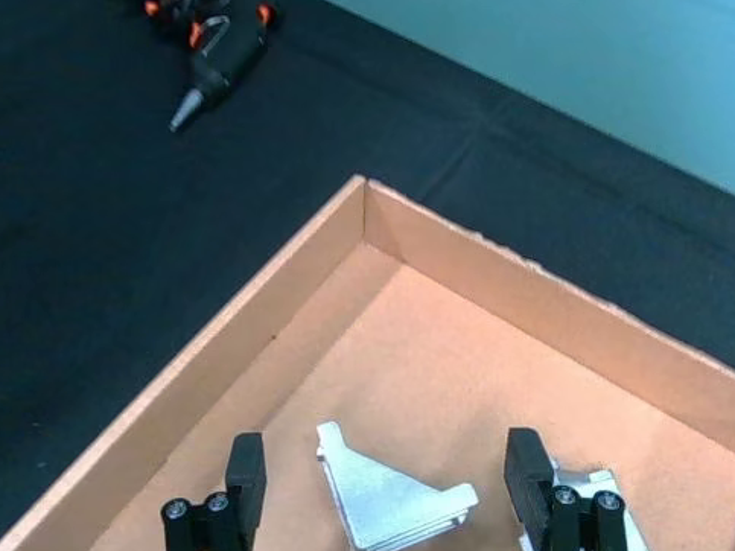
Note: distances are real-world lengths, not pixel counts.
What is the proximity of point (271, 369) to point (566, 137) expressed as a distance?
20.8cm

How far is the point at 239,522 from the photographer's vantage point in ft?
0.444

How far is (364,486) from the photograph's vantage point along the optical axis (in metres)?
0.189

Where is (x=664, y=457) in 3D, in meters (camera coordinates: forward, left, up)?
(0.237, -0.113, -0.069)

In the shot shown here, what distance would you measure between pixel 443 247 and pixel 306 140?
4.46 inches

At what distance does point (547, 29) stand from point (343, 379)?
0.518 metres

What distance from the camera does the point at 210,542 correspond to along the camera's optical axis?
0.433 feet

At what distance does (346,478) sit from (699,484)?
13.8 cm

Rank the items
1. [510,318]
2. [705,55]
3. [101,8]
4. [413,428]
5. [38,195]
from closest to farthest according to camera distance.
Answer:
[413,428]
[510,318]
[38,195]
[101,8]
[705,55]

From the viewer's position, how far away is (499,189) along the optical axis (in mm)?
311

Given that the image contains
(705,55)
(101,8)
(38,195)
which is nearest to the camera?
(38,195)

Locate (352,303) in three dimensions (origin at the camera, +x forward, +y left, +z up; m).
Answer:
(0.266, 0.007, -0.012)

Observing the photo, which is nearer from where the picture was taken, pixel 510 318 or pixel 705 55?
pixel 510 318

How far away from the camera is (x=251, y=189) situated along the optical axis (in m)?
0.304

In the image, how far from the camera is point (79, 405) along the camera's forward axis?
0.774ft

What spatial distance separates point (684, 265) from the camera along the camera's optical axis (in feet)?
0.954

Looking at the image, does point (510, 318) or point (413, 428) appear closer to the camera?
point (413, 428)

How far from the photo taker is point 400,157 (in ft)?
1.052

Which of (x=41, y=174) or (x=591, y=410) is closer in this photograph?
(x=591, y=410)

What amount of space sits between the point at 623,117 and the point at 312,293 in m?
0.502

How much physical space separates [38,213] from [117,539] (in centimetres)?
16.4

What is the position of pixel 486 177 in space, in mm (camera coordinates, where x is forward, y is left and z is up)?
(315, -62, 52)

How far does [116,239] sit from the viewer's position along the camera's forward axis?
0.923ft
